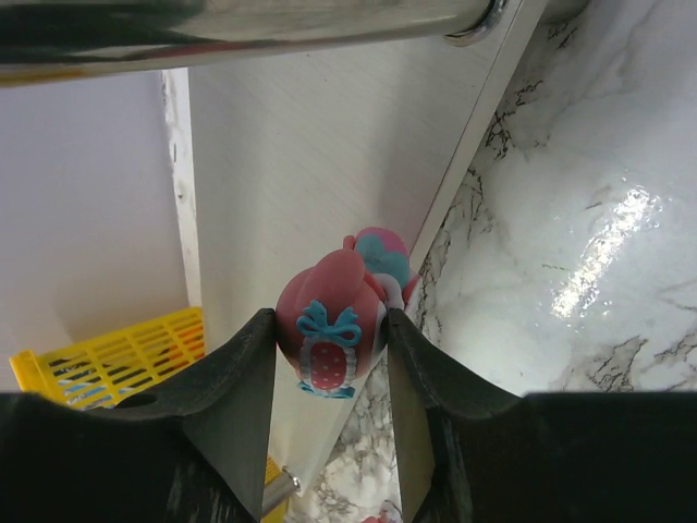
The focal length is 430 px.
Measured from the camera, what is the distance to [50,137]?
456 mm

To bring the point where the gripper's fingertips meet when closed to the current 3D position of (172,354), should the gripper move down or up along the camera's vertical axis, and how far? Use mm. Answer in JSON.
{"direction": "down", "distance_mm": 105}

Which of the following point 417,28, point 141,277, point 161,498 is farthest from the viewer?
point 141,277

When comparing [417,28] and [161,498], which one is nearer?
[161,498]

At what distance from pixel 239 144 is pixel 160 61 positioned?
196 millimetres

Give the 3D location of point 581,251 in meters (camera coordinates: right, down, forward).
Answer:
(0.106, -0.006, 0.197)

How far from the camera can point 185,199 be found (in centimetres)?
55.9

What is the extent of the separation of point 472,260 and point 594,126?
0.096 metres

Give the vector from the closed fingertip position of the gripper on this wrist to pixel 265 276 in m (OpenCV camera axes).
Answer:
(-0.055, -0.011, 0.156)

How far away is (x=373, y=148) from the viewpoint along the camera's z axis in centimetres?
18.0

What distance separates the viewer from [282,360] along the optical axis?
9.9cm

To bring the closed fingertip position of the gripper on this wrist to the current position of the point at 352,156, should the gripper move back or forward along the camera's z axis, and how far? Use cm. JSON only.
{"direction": "forward", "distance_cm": 4.2}

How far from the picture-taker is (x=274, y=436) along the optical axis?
0.293 feet

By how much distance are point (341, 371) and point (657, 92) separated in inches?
5.93

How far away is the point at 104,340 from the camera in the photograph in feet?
1.871

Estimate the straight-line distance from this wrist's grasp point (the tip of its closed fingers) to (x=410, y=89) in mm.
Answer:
87

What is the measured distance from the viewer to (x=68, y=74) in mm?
65

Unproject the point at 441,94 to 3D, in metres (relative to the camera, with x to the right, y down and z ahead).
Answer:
(0.031, -0.058, 0.146)

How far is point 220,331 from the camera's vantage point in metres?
0.435

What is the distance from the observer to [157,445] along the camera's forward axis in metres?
0.044

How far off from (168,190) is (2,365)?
32.2 cm

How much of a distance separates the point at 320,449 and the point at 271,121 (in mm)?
265

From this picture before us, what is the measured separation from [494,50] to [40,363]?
609 millimetres

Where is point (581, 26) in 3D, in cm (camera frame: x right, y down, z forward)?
(8.9, -9.1, 16.3)

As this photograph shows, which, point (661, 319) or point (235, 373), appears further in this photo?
point (661, 319)

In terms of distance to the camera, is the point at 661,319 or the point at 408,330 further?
the point at 661,319

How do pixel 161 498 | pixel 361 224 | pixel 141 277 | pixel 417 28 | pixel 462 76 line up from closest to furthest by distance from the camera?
pixel 161 498 → pixel 417 28 → pixel 462 76 → pixel 361 224 → pixel 141 277
